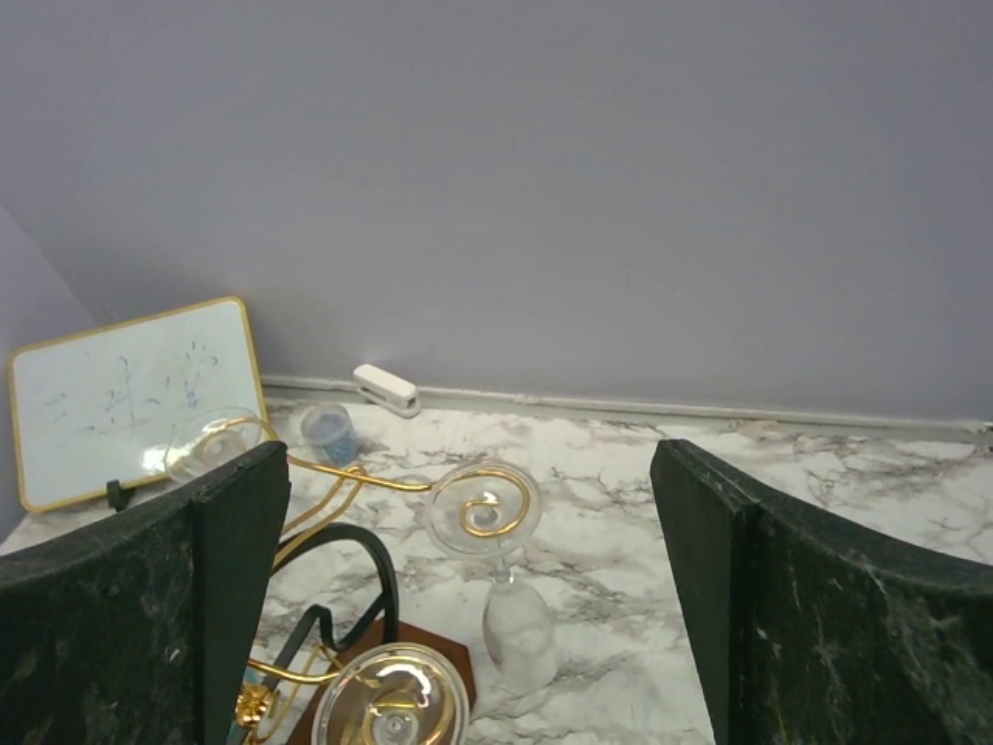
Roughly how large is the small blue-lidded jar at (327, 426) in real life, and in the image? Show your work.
Physical size ≈ 7.8 cm
Endpoints: (311, 410), (356, 455)
Apparent size = √((356 - 311)² + (455 - 410)²) = 64 px
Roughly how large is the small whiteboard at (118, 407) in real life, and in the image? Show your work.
Physical size ≈ 29.9 cm
Endpoints: (15, 433), (256, 373)
Apparent size = √((256 - 15)² + (433 - 373)²) = 248 px
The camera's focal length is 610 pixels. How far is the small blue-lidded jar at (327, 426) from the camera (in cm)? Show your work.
Distance from the camera = focal length × physical size / apparent size = 610 × 7.8 / 64 = 74.3 cm
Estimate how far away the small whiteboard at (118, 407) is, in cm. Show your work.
Distance from the camera = focal length × physical size / apparent size = 610 × 29.9 / 248 = 73.5 cm
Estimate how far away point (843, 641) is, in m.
0.07
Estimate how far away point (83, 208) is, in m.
0.74
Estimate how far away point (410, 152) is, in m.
0.60
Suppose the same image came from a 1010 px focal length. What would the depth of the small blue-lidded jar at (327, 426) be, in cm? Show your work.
Distance from the camera = focal length × physical size / apparent size = 1010 × 7.8 / 64 = 123.1 cm
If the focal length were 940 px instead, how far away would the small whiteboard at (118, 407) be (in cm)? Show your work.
Distance from the camera = focal length × physical size / apparent size = 940 × 29.9 / 248 = 113.3 cm
